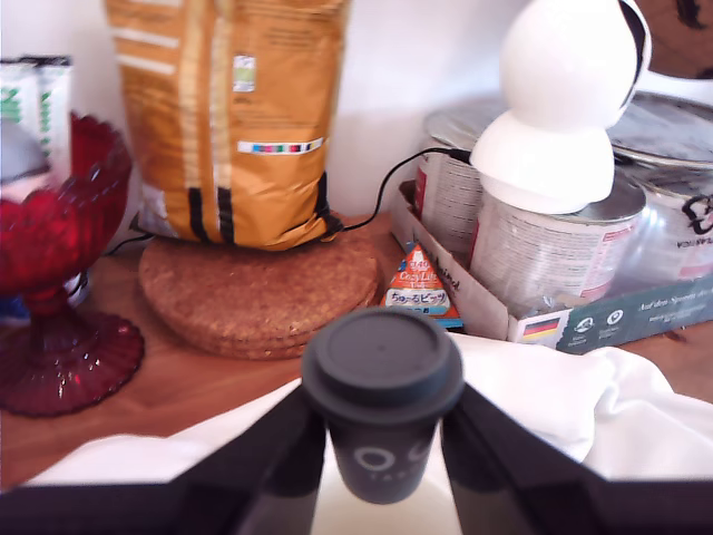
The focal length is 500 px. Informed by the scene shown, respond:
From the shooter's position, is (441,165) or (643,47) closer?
(643,47)

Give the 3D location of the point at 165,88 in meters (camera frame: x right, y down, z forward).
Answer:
(-0.118, -0.108, 0.307)

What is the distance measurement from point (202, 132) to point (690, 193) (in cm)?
31.5

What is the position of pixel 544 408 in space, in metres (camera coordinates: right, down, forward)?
(0.101, 0.078, 0.278)

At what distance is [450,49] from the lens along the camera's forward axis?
1.451 ft

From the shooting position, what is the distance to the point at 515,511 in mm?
77

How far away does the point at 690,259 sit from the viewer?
35.5 centimetres

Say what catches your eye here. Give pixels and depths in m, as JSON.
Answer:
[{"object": "grey coffee capsule", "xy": [382, 378], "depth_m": 0.092}, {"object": "cork mat", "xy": [263, 290], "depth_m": 0.361}]

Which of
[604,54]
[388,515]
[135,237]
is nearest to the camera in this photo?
[388,515]

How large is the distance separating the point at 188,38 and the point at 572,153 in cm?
22.8

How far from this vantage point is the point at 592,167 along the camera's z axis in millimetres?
292

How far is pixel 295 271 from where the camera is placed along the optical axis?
38.0 cm

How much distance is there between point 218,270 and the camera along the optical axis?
1.236 feet

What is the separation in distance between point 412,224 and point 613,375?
19.7 centimetres

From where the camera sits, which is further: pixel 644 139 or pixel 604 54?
pixel 644 139

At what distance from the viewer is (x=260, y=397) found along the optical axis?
0.32 metres

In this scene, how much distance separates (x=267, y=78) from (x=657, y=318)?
32.3cm

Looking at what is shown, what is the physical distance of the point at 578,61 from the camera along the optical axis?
0.847ft
